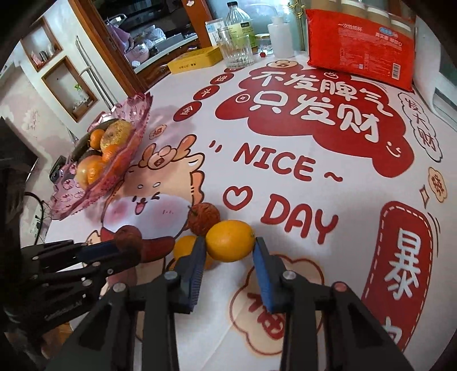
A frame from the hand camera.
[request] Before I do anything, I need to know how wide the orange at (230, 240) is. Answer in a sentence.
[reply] The real width of the orange at (230, 240) is roughly 33mm.
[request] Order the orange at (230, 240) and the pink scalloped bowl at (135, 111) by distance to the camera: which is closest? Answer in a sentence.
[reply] From the camera's viewpoint, the closer of the orange at (230, 240) and the pink scalloped bowl at (135, 111) is the orange.
